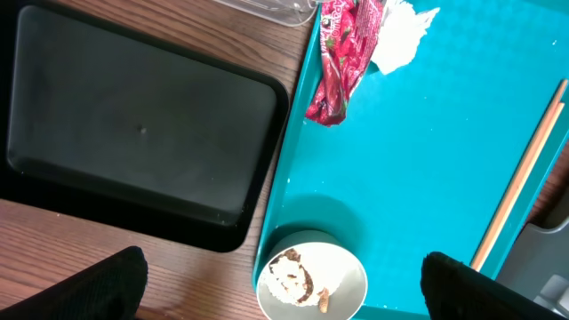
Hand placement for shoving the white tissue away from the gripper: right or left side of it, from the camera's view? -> Left
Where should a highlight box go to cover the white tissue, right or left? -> Right
